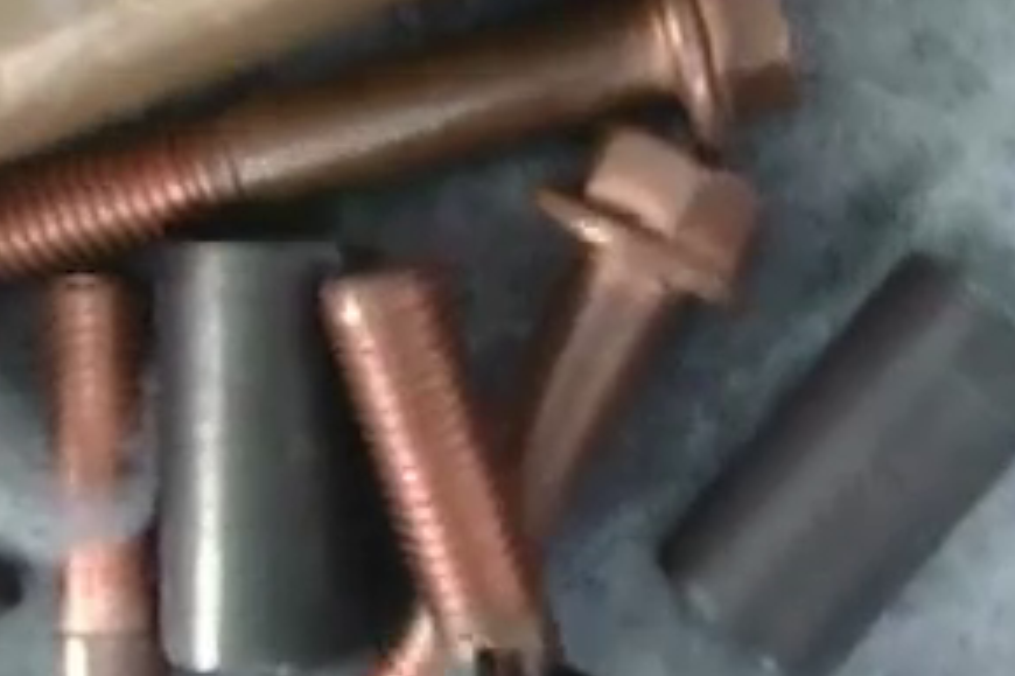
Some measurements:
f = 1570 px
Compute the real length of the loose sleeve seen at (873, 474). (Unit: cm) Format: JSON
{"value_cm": 3.8}
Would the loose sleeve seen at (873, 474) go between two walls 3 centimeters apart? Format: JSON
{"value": true}
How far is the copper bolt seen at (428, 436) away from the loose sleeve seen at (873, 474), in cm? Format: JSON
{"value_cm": 3.9}
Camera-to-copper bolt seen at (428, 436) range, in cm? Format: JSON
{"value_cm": 13.3}
